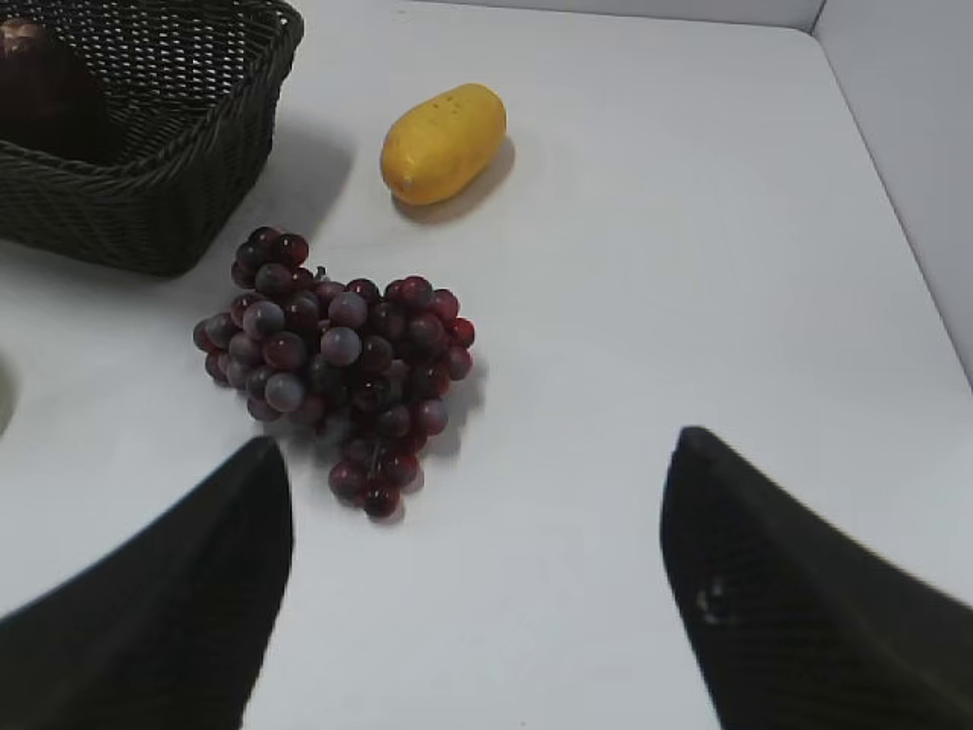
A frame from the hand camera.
How far should you strafe to line up with the apple? [cm] A rough figure will do. Tell me briefly. 25 centimetres to the left, roughly.
How far should you strafe to line up with the orange-yellow fruit? [cm] A rough figure will do. Tell me briefly. 2 centimetres to the left, roughly.
How far should you strafe to line up with the basket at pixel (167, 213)? [cm] A rough figure will do. Tell me briefly. 17 centimetres to the left, roughly.
Which one, up or down in the camera frame, makes the tool point straight at the apple? Tell me briefly. Up, in the image.
What distance is the apple from the camera at? [cm] A rough figure will do. Tell me briefly. 44 centimetres or so.
Quick check: fingertips to the basket, along the approach axis, how far? [cm] A rough figure will do. Tell me briefly. 31 centimetres from the fingertips.
